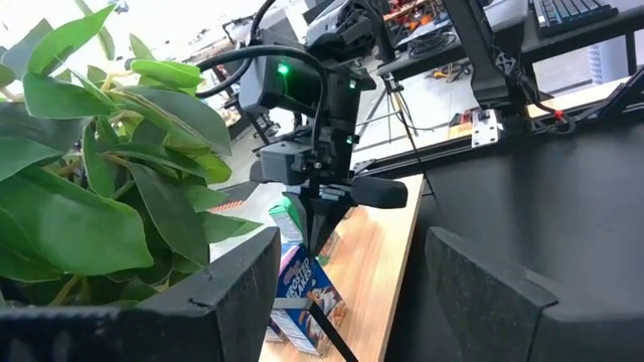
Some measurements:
- does the blue cereal box at (303, 282) fall within 0.6 m of gripper tips
Yes or no?
= yes
